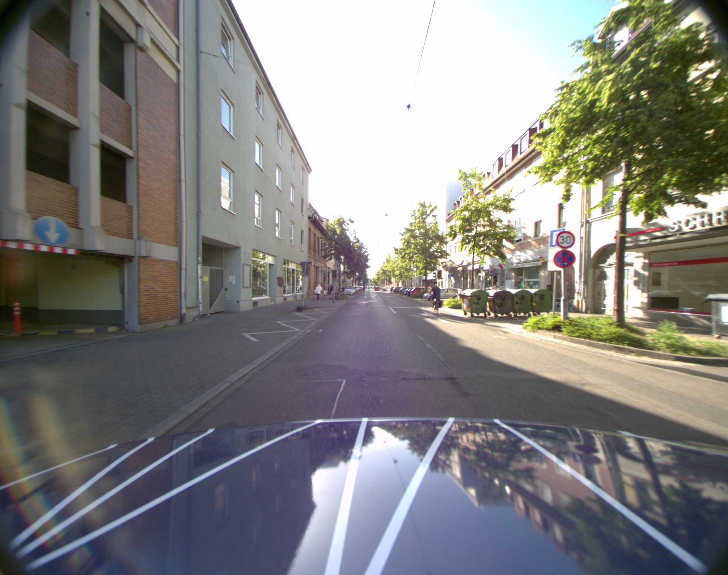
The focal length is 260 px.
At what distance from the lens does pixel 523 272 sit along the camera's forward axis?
2186 centimetres

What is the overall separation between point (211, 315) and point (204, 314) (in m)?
0.51

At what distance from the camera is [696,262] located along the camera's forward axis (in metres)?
9.80

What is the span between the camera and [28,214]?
4950mm

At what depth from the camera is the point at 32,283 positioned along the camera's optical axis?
857 centimetres

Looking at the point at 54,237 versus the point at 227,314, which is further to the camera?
the point at 227,314

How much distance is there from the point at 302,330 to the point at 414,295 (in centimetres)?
2509

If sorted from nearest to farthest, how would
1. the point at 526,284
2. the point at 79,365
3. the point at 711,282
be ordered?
the point at 79,365
the point at 711,282
the point at 526,284

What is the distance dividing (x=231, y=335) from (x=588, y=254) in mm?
18569

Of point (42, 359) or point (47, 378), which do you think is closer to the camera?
point (47, 378)

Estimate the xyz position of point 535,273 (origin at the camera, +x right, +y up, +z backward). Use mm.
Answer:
(13136, 1268, -19769)

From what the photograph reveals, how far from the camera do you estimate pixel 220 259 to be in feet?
40.8

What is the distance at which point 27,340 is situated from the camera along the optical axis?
6.25 m

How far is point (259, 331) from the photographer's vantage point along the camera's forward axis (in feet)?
29.6

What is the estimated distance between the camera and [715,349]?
6.60 m

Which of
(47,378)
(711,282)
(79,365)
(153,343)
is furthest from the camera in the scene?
(711,282)

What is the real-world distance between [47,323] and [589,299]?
23.3 meters

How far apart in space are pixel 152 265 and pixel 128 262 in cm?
59

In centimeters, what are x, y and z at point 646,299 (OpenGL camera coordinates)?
(1263, -41, -1149)

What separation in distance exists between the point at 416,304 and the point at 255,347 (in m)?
17.6

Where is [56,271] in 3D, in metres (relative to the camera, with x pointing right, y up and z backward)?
(-9.14, 0.56, -7.58)

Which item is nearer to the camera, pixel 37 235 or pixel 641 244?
pixel 37 235

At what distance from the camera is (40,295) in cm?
858
